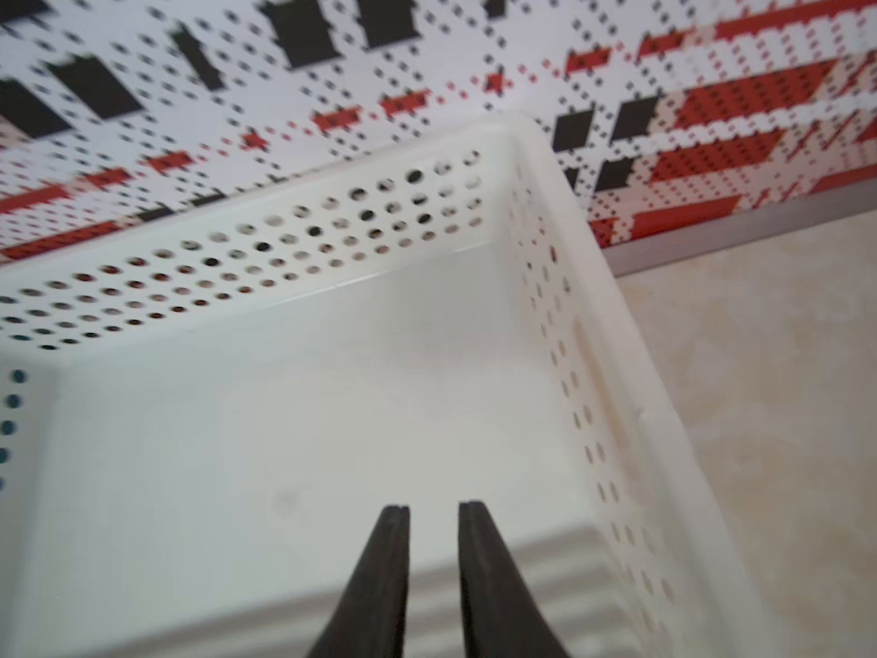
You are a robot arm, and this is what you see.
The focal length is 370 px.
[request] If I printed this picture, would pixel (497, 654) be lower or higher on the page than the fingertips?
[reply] lower
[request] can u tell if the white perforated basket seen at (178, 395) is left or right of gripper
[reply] left
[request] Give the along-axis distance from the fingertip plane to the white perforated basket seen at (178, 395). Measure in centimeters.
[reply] 13 centimeters
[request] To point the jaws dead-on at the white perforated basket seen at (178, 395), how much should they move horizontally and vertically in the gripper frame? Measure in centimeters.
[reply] left by 16 centimeters, down by 6 centimeters
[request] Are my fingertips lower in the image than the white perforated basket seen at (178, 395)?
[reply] yes
